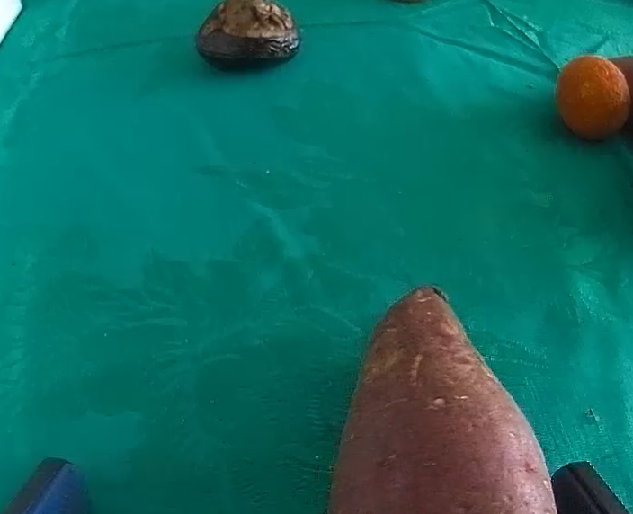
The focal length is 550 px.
Work out how far pixel [244, 314] is from the camera's viewpoint. Use cm. Leave out the unit.
14

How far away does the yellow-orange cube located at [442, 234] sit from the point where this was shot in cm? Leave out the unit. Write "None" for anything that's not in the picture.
None

camera to pixel [60, 445] longer than camera to pixel [225, 222]?
nope

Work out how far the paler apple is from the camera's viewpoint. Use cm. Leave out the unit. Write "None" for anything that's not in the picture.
None

Estimate the camera's range to the small orange. Use cm. Leave out the unit. Write "None" for anything that's not in the picture.
18

